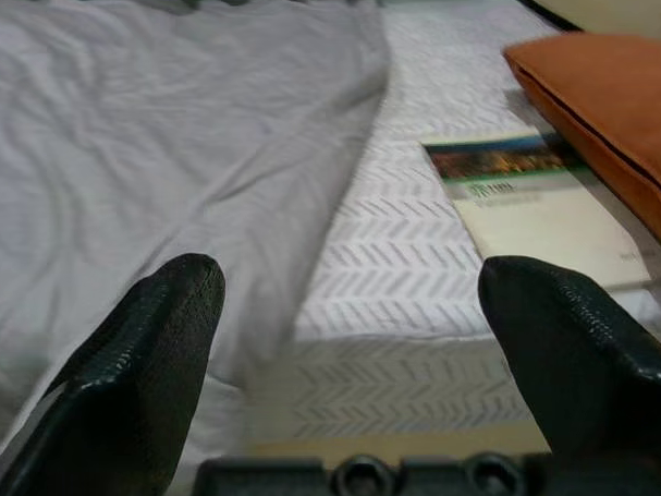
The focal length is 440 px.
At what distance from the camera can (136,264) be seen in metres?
0.394

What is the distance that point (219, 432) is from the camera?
33.5 cm

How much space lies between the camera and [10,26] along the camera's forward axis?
81.7 centimetres

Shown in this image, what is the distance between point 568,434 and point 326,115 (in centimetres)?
52.8

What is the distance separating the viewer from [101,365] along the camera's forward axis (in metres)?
0.060

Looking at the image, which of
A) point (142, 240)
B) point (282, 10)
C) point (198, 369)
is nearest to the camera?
point (198, 369)

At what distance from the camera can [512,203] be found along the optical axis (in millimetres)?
500

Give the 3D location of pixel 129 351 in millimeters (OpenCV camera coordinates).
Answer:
(-29, 15, 62)

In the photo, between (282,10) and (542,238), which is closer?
(542,238)

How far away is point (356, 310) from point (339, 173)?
16.4 cm

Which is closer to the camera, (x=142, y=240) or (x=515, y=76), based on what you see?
(x=142, y=240)

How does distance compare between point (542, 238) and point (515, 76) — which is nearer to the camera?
point (542, 238)

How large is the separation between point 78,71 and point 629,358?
86.1 centimetres

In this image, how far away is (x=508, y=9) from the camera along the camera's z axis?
0.991 m

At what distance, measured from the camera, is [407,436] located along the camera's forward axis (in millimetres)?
507

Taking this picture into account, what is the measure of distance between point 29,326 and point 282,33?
69.9cm

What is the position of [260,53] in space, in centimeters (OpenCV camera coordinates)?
(-12.6, -35.0, 78.1)

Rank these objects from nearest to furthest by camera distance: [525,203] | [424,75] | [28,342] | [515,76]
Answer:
[28,342], [525,203], [515,76], [424,75]

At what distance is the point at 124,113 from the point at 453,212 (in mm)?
478

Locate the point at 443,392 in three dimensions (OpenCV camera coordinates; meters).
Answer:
(0.116, 0.149, 0.454)

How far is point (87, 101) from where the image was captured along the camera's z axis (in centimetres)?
64.5

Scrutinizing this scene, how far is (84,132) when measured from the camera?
58.0cm

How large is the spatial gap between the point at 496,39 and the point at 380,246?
2.124ft
